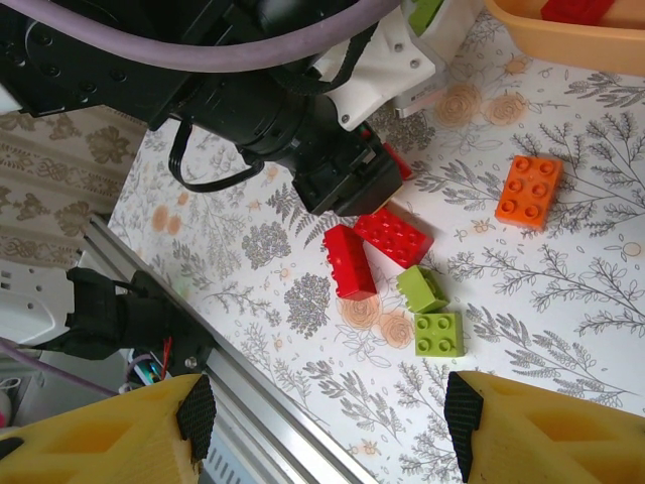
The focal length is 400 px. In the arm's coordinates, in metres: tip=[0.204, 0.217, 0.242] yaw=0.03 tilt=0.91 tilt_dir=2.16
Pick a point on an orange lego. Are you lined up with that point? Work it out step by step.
Orange lego: at (534, 176)
Spot straight below the gripper: (515, 367)
Gap right in the picture: about 0.036 m
Gap up in the picture: about 0.127 m
Picture right, in the arm's axes = (cos(yaw), sin(yaw)) = (cos(0.03), sin(0.03)) = (1.000, 0.030)
Picture up, in the arm's axes = (-sin(yaw), cos(yaw)) = (-0.030, 1.000)
Move = gap right * picture right + gap up * picture up = 0.036 * (1.000, 0.030) + 0.127 * (-0.030, 1.000) = (0.032, 0.128) m
Goal = tip + move = (0.204, 0.217) + (0.032, 0.128) = (0.236, 0.345) m
Length of the move = sqrt(0.032^2 + 0.128^2) = 0.132 m
Lined up (within 0.02 m)? 0.132 >= 0.02, so no
